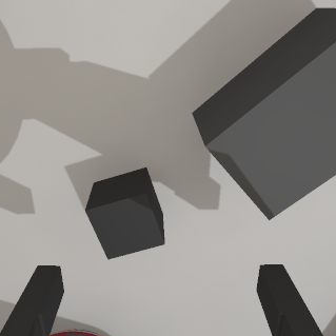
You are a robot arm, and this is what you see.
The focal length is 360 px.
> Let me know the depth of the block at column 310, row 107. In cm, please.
Roughly 10.6 cm.
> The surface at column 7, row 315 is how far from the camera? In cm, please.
Roughly 18.1 cm.
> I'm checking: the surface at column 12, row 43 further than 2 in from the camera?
Yes.
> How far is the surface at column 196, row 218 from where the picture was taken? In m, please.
Roughly 0.163 m.
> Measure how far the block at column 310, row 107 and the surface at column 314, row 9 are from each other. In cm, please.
Roughly 4.6 cm.
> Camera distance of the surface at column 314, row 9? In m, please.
Roughly 0.131 m.
